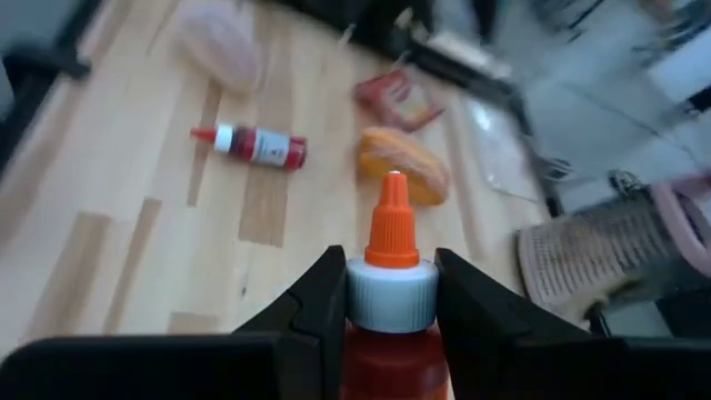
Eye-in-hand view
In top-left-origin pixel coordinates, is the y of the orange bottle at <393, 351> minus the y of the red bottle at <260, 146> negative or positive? positive
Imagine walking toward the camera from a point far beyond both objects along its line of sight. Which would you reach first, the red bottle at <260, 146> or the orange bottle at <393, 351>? the red bottle
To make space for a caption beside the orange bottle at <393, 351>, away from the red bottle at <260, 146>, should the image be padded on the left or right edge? right
